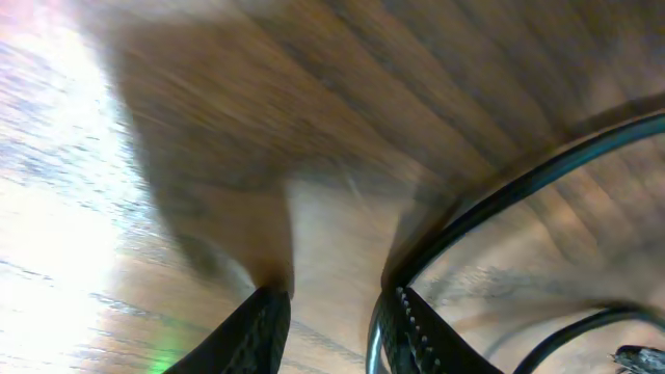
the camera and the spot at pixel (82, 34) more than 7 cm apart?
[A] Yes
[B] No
[B]
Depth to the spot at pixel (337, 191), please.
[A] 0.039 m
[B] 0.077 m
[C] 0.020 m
[B]
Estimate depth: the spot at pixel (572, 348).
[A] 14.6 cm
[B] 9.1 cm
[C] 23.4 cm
[A]
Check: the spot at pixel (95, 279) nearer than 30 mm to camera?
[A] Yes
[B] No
[B]
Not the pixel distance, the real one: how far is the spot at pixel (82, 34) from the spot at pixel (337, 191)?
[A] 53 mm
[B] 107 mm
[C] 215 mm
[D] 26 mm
[A]
